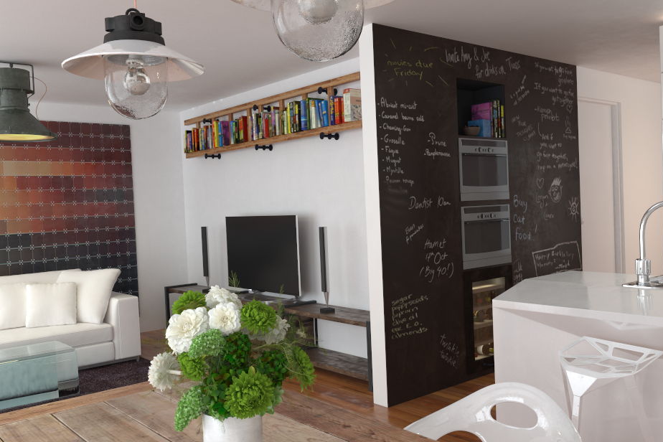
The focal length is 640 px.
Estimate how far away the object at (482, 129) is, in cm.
495.1
